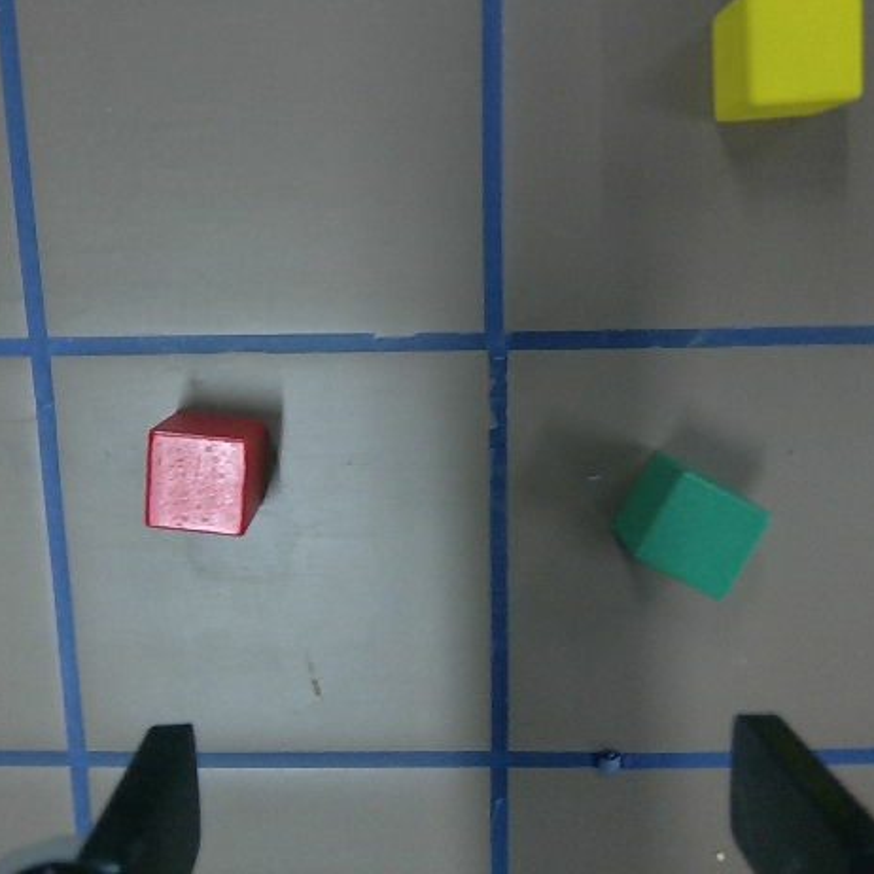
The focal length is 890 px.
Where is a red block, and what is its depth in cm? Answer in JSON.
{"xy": [209, 458], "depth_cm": 42.8}
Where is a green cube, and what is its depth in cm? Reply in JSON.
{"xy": [683, 524], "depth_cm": 42.7}
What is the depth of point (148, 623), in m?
0.50
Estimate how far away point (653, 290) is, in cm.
45.0
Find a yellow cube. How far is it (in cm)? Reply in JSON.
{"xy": [786, 40], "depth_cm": 38.4}
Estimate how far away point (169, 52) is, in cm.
42.4
